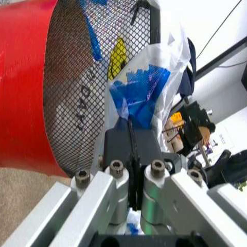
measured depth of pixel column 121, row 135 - 4.6 inches.
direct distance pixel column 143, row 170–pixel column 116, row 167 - 0.7 inches.
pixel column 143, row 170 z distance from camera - 3.8 inches.
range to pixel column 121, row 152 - 4.1 inches.
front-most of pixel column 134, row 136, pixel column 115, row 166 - Pixel column 115, row 166.
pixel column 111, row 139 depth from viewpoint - 4.4 inches.
